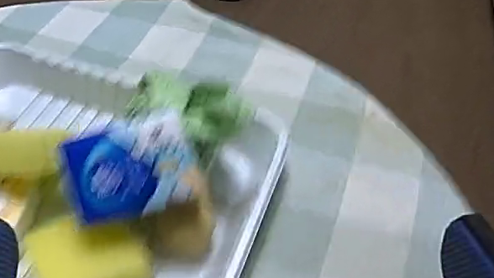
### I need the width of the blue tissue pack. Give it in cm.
7.5

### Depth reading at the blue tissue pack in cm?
27.5

